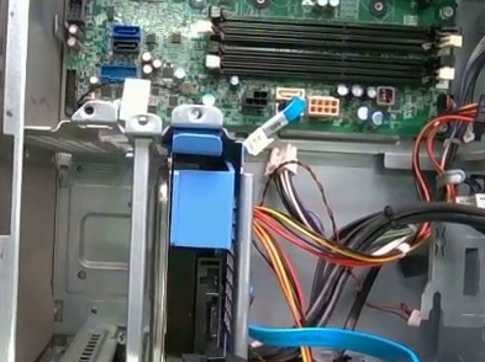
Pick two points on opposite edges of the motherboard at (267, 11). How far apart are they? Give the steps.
Real size ≈ 24.5 cm
Endpoints: (67, 11), (454, 11)
Apparent size = 454 − 67 = 387 px
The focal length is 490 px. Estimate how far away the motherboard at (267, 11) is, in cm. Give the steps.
Distance from the camera = focal length × real size / apparent size = 490 × 24.5 / 387 = 31.0 cm
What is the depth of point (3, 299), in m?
0.156
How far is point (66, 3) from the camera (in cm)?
30.0
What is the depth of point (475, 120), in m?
0.271
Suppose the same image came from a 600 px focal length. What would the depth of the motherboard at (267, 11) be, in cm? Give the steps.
Distance from the camera = focal length × real size / apparent size = 600 × 24.5 / 387 = 38.0 cm
